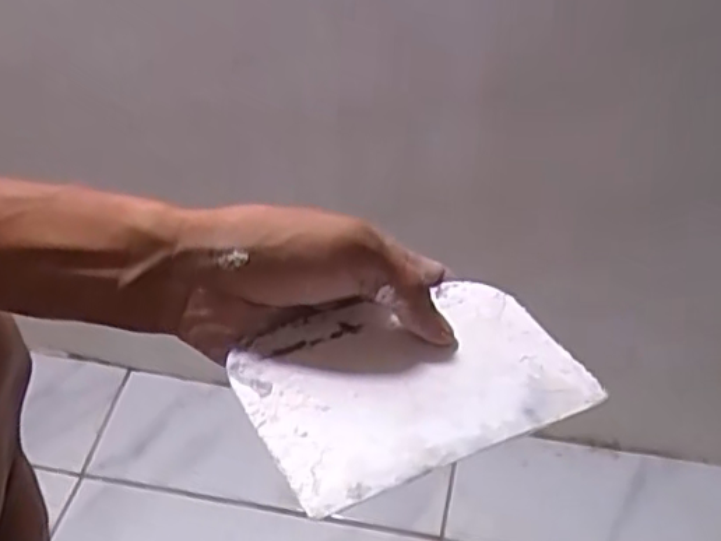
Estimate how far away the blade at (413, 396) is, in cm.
33.0
